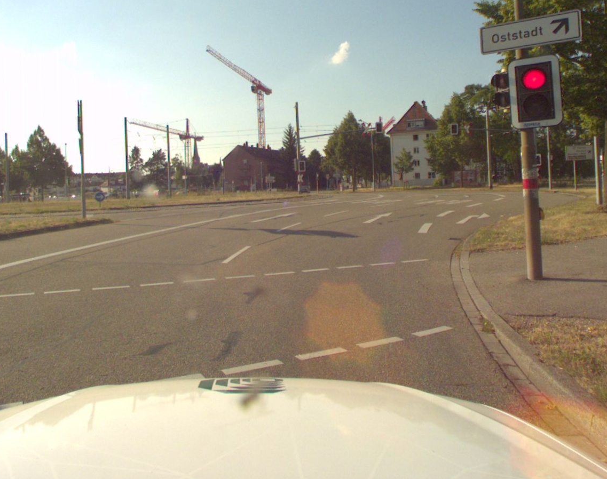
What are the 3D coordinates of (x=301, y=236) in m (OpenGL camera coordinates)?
(-0.16, 0.12, -14.87)

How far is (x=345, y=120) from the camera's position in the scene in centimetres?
7951

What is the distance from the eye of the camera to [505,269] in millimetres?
9147

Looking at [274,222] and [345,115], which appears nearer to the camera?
[274,222]

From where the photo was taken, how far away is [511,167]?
256 ft

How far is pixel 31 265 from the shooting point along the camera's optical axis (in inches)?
379

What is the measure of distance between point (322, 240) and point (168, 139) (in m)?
50.0

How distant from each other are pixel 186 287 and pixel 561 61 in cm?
1554

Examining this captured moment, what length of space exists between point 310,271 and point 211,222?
11900 millimetres

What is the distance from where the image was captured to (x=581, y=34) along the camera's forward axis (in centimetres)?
744

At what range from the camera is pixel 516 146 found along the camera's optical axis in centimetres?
6664

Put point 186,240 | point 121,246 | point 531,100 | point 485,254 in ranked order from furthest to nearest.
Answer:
point 531,100 → point 186,240 → point 121,246 → point 485,254

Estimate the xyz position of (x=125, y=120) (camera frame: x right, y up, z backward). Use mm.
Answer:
(-18650, 12032, -50584)

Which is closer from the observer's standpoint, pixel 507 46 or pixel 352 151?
pixel 507 46

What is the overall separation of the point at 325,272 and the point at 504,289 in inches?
108

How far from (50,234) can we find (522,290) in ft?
45.6

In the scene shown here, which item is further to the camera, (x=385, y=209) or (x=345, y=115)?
(x=345, y=115)

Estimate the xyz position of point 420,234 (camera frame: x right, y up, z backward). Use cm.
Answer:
(306, 19, -1479)

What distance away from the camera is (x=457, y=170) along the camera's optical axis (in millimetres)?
77033

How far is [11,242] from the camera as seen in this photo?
546 inches

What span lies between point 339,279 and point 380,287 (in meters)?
0.81

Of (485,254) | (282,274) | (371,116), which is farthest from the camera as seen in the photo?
(371,116)

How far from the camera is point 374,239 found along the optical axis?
13.9 meters
